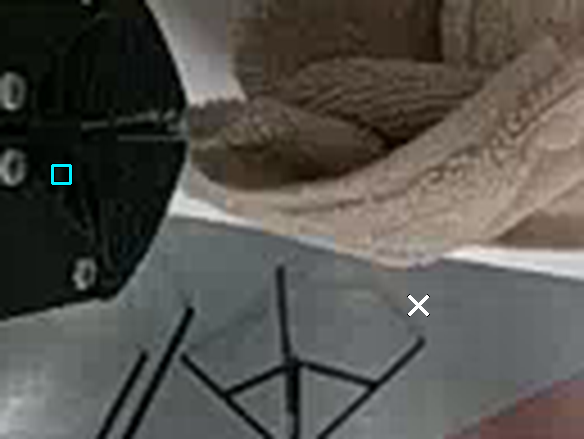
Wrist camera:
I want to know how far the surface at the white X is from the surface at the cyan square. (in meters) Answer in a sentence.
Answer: The vector from the surface at the white X to the surface at the cyan square has a length of 2.52m.
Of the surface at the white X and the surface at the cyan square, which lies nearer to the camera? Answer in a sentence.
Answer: Weighing the surface at the white X against the surface at the cyan square for camera distance, the nearer is the surface at the cyan square.
